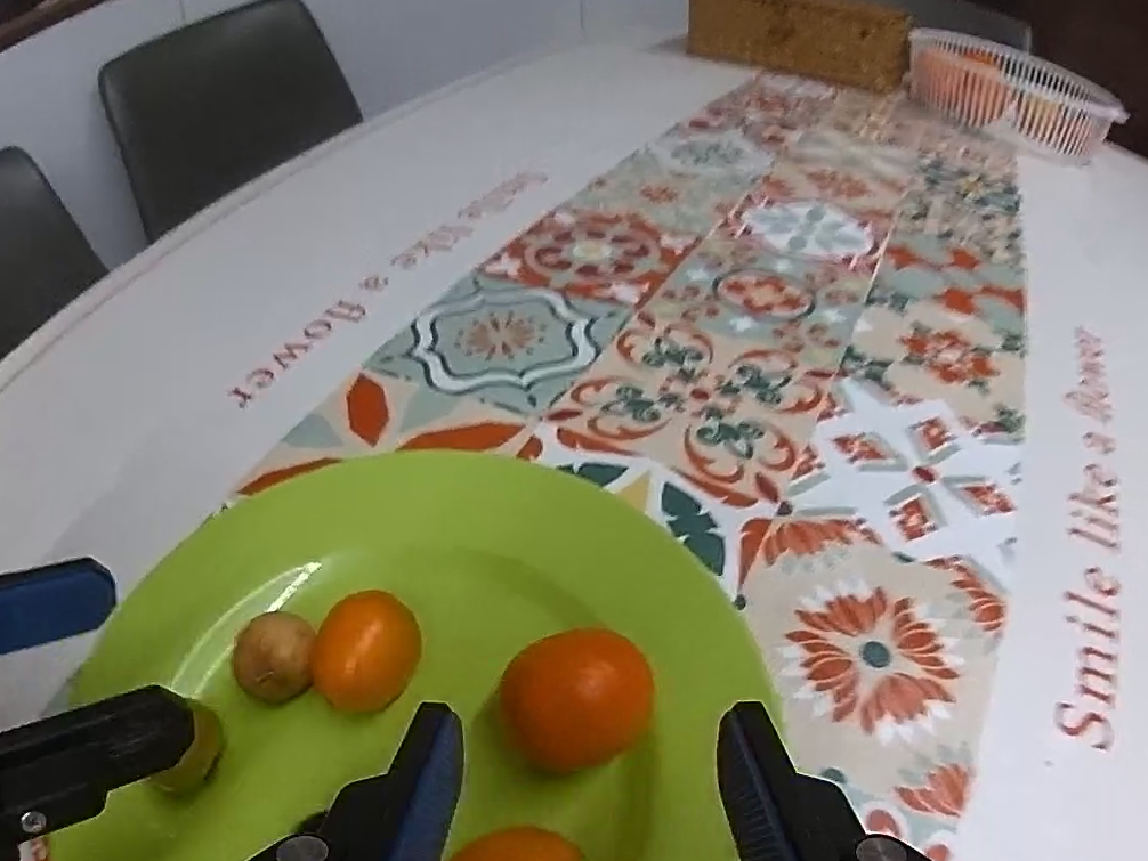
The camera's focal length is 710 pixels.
Question: What's the z-distance of the green plate from the camera (inches)? Spell it out.
Answer: Nine inches.

Question: What's the as-the-crow-flies distance from the green plate located at (500,554) to the bright orange mandarin located at (576,693) (inches)? Spell it out.
Answer: Three inches.

Question: Planning a pinch grasp: is the bright orange mandarin located at (576,693) narrower than the 0.8 inches finger gap? Answer yes or no.
Answer: No.

